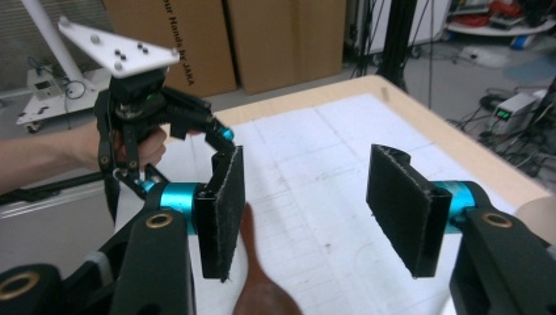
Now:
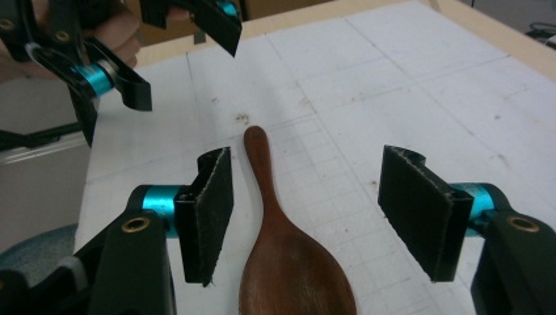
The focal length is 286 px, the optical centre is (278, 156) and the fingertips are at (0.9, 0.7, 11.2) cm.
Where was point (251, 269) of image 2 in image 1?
[238, 310]
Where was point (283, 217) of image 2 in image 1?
[262, 271]
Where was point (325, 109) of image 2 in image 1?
[296, 186]
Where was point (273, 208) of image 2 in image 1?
[255, 264]
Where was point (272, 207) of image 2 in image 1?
[254, 264]
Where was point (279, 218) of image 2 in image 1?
[260, 272]
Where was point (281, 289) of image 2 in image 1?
out of view
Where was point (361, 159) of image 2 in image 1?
[320, 226]
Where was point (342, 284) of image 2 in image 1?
out of view
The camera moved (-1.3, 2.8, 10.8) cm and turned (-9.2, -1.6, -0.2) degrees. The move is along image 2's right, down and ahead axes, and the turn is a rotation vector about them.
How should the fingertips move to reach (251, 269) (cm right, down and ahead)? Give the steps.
In image 1: (238, 310)
Lens distortion: small
With the camera's turn undone = (238, 310) rotated by (9.2, 1.6, 0.2) degrees = (248, 255)
Disparity in y = 255 - 269 = -14 px
Pixels from centre = 255 - 156 = 99 px
Depth = (focal length × move down - pixels from centre × move ahead) / disparity = (286 × 2.8 - 99 × 10.8) / (-14) = (800.8 - 1069.2) / (-14) = -268.4 / (-14) = 19.2 cm
Right of the camera = (x - centre x) × depth / focal length = (251 - 278) × 19.2 / 286 = -1.8 cm
Down from the camera = (y - centre y) × depth / focal length = (269 - 156) × 19.2 / 286 = 7.6 cm
Offset = (right, down, depth) - fingertips = (-1.8, 7.6, 19.2) - (0.9, 0.7, 11.2) = (-2.7, 6.9, 8.0) cm
Between the fingers? no
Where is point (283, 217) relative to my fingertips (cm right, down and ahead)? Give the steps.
In image 1: (262, 271)
Lens distortion: small
With the camera's turn undone = (262, 271) rotated by (9.2, 1.6, 0.2) degrees = (270, 220)
Disparity in x = 270 - 283 = -13 px
Pixels from centre = 270 - 278 = -8 px
Depth = (focal length × move right - pixels from centre × move ahead) / disparity = (286 × (-1.3) - (-8) × 10.8) / (-13) = (-371.8 - (-86.4)) / (-13) = -285.4 / (-13) = 22.0 cm
Right of the camera = (x - centre x) × depth / focal length = (283 - 278) × 22.0 / 286 = 0.4 cm
Down from the camera = (y - centre y) × depth / focal length = (217 - 156) × 22.0 / 286 = 4.7 cm
Offset = (right, down, depth) - fingertips = (0.4, 4.7, 22.0) - (0.9, 0.7, 11.2) = (-0.5, 4.0, 10.8) cm
Between the fingers? no
